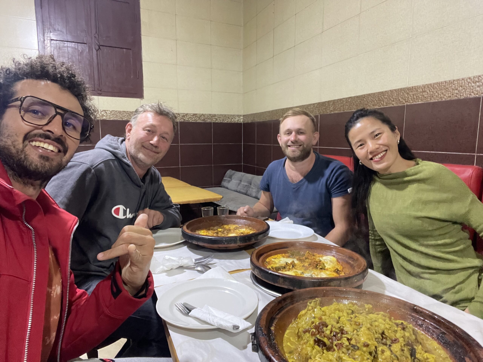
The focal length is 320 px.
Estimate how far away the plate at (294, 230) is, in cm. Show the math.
Endpoints: (269, 229), (313, 234)
True span ≈ 20.9 cm
Span in pixels = sqrt((313 - 269)^2 + (234 - 229)^2) = 44 px
Depth = focal length * true span / span in pixels = 320 * 20.9 / 44 = 152.0 cm
